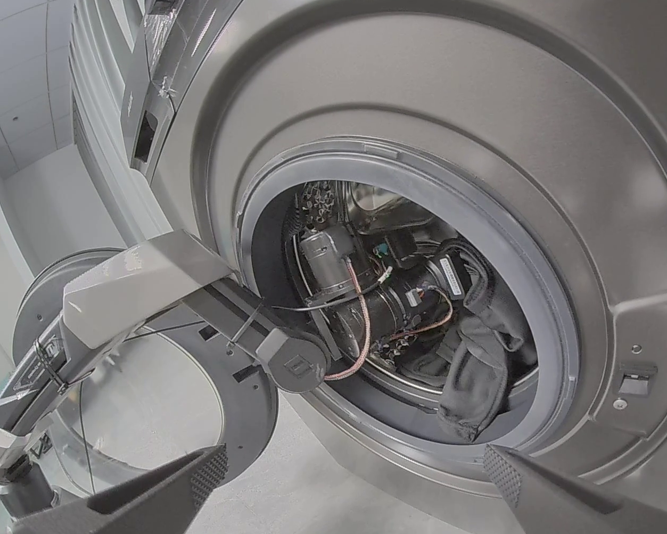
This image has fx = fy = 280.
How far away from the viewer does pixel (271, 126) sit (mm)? About 177 mm
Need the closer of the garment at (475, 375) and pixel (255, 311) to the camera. Pixel (255, 311)
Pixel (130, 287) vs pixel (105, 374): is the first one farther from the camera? No
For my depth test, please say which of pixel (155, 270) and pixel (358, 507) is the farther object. Pixel (358, 507)
